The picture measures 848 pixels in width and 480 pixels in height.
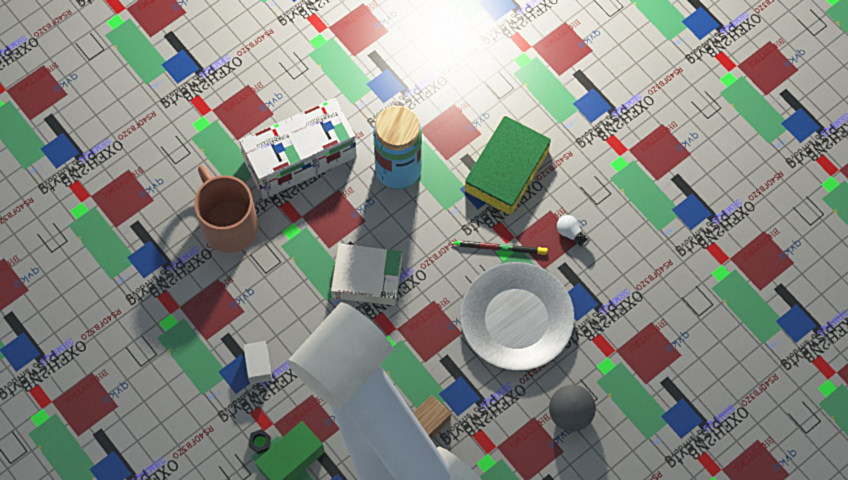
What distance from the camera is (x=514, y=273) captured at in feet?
6.92

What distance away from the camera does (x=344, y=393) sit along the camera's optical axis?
1444 millimetres

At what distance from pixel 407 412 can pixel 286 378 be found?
0.58 m

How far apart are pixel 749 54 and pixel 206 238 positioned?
78.7cm

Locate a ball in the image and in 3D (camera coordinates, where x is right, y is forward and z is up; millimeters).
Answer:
[572, 408], at (184, 2000, -208)

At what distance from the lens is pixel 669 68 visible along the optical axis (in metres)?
2.23

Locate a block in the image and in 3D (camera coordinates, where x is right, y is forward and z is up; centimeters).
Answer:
[290,454], at (-16.4, 199.1, -26.4)

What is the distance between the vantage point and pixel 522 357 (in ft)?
6.79

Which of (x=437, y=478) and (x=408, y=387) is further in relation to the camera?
(x=408, y=387)

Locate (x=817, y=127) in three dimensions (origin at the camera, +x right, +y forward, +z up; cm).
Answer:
(53.5, 220.0, 15.3)

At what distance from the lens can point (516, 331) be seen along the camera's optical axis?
82.32 inches

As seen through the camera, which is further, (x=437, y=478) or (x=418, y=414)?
(x=418, y=414)

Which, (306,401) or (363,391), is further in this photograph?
(306,401)

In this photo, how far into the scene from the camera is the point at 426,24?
7.387 feet

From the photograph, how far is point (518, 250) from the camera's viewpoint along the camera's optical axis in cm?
212.7

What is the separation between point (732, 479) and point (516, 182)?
0.47 m

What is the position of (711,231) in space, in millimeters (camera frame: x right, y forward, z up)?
(381, 2146, 11)

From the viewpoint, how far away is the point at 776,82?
2.22m

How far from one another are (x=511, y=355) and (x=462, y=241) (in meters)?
0.17
